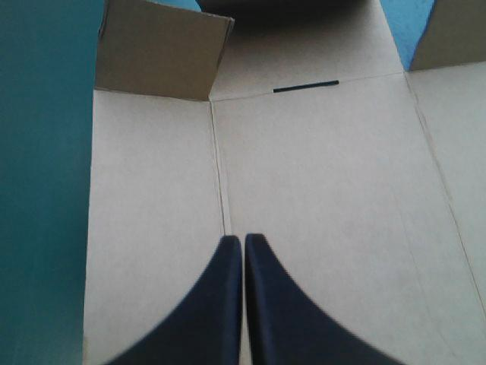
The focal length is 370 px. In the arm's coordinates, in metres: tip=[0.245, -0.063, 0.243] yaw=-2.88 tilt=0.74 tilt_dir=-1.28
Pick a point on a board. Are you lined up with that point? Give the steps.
Board: pixel (326, 190)
Going straight down, the gripper lands at: (251, 292)
Offset right in the image ≈ 0.066 m
Offset up in the image ≈ 0.079 m
Image right, in the arm's axes = (cos(yaw), sin(yaw)) = (cos(-2.88), sin(-2.88)) = (-0.966, -0.259)
Image up, in the arm's axes = (-sin(yaw), cos(yaw)) = (0.259, -0.966)
Move = offset right × image right + offset up × image up = 0.066 × (-0.966, -0.259) + 0.079 × (0.259, -0.966) = (-0.043, -0.093) m
Goal = tip + move = (0.245, -0.063) + (-0.043, -0.093) = (0.202, -0.156) m
Distance to move = √((-0.043)² + (-0.093)²) = 0.102 m
Lined up (within 0.02 m)? 0.102 ≥ 0.02, so no
